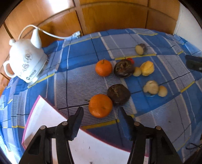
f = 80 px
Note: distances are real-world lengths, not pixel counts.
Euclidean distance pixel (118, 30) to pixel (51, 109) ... 16.1 inches.
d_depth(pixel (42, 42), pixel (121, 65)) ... 4.4 inches.
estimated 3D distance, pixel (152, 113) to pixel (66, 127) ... 6.4 inches.
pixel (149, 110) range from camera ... 5.4 inches.
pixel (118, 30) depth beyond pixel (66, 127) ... 8.8 inches.
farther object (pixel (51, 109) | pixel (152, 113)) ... Pixel (51, 109).
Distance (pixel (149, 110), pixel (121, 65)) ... 4.6 inches.
